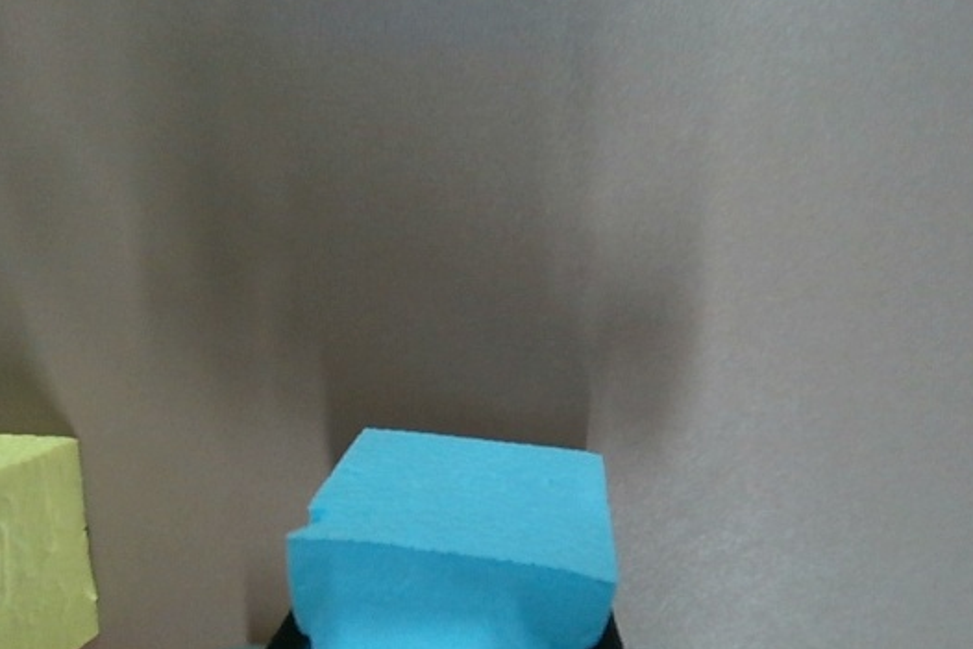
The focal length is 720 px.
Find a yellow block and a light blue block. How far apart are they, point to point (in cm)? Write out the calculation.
Yellow block: at (0, 592), depth: about 18.1 cm
Light blue block: at (452, 563), depth: about 12.2 cm
Gap across the image: about 12.2 cm
Depth gap = 18.1 - 12.2 = 5.9 cm
Distance = sqrt(gap across the image^2 + depth gap^2) = sqrt(12.2^2 + 5.9^2) = 13.6 cm
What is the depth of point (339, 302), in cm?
19.1
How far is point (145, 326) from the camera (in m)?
0.20
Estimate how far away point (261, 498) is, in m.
0.20
